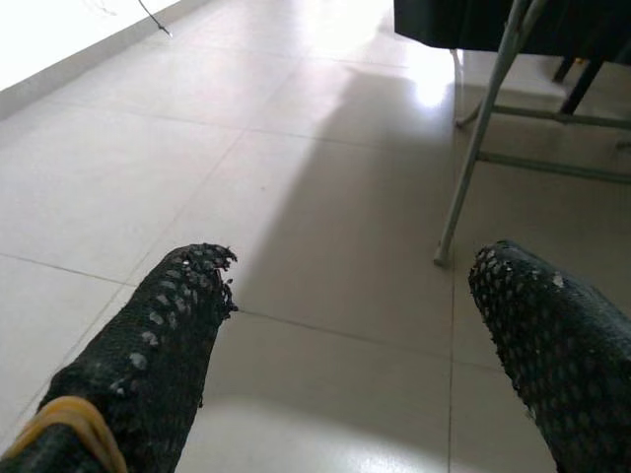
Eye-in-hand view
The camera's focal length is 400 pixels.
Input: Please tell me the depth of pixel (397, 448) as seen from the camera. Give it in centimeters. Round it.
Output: Roughly 55 centimeters from the viewpoint.
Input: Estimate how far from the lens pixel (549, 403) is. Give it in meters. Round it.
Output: Maybe 0.07 meters.
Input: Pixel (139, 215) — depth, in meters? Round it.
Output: About 0.88 meters from the camera.
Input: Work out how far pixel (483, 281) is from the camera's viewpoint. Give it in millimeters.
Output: Roughly 93 millimeters from the viewpoint.
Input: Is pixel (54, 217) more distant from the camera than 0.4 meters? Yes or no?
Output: Yes.
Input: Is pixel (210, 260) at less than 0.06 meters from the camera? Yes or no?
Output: No.
